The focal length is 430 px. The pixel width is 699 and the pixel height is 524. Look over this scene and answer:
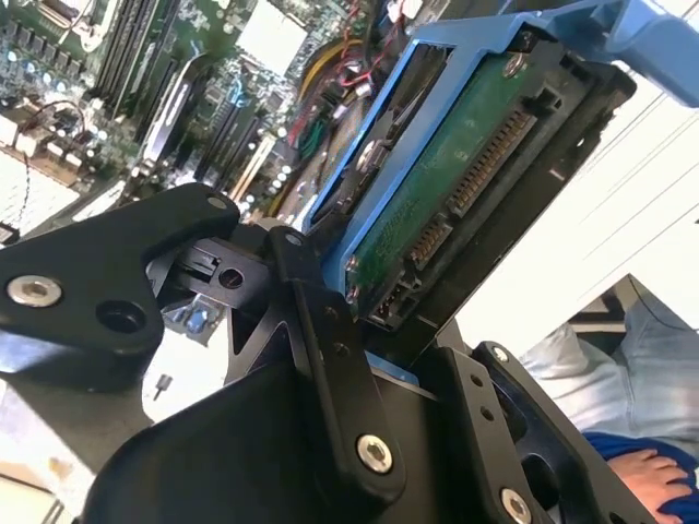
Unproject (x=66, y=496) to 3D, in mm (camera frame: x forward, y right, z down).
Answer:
(61, -40, 34)

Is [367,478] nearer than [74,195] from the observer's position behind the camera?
Yes

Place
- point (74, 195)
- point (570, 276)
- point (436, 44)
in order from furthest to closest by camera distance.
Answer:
point (570, 276) > point (74, 195) > point (436, 44)

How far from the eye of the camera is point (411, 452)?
0.08 meters

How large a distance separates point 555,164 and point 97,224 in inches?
3.75

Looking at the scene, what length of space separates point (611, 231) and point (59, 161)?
57.5 centimetres

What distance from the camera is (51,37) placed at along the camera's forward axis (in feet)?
1.22

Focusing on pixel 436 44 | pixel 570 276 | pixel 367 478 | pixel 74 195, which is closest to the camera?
pixel 367 478

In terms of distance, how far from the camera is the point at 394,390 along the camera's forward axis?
9.5 cm

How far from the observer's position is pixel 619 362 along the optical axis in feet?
3.03

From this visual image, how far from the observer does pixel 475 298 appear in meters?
0.53

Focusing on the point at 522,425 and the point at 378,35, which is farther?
the point at 378,35

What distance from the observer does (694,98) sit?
0.246ft

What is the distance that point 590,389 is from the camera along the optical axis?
882 millimetres

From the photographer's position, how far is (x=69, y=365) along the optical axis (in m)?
0.06

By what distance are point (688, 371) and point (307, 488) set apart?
1.06 m

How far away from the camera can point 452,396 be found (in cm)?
9.5

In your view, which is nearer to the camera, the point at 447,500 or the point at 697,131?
the point at 447,500

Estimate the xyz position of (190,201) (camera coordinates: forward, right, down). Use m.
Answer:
(0.105, -0.038, -0.014)

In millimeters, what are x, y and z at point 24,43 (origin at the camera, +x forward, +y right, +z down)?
(372, -281, -189)

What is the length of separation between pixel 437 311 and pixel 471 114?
0.05 m

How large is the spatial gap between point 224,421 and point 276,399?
0.01 m

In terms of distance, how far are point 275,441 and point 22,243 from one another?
0.05 metres
